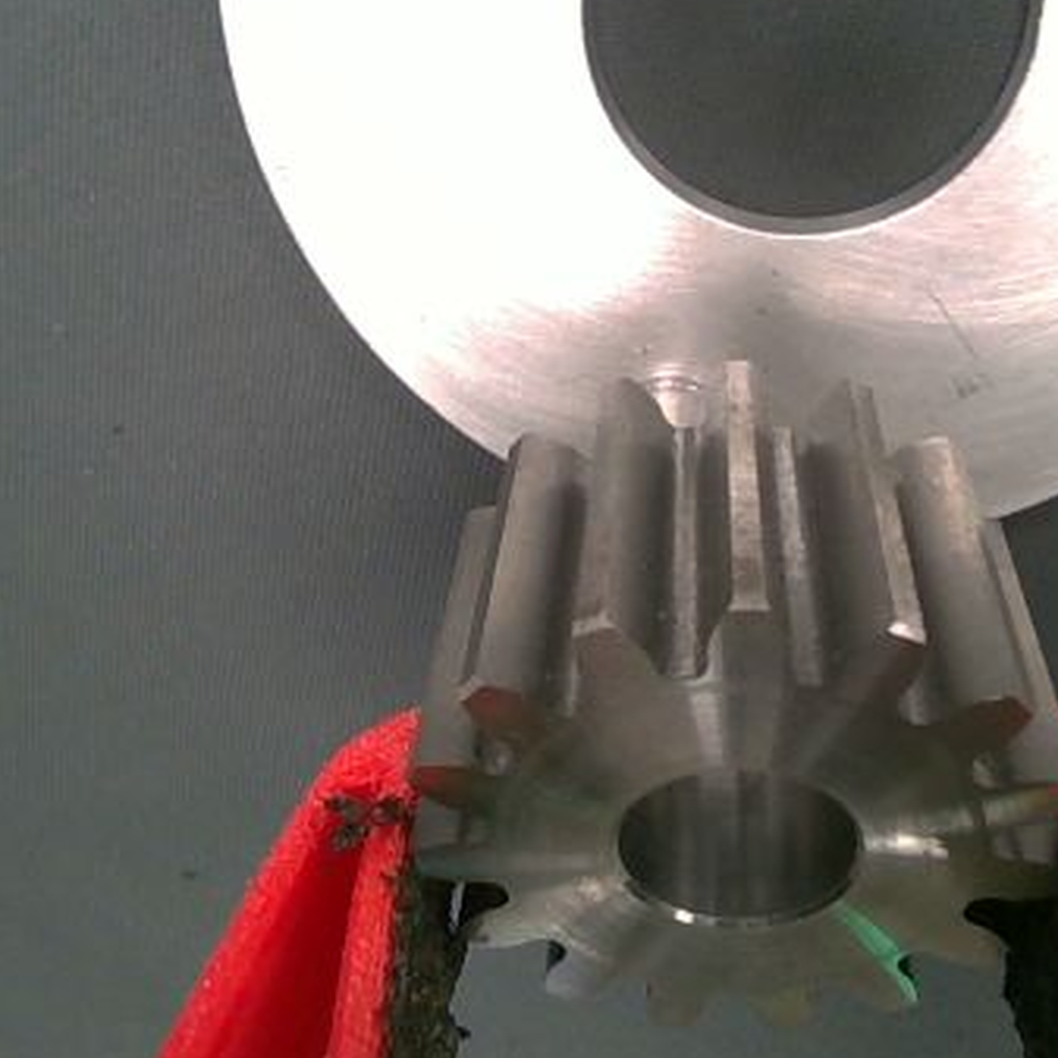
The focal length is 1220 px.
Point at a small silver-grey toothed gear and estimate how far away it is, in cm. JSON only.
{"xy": [739, 739], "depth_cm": 7.5}
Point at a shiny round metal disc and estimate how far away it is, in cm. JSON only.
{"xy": [1053, 306], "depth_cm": 14.7}
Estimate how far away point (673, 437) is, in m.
0.089
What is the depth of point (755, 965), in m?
0.085
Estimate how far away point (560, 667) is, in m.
0.075
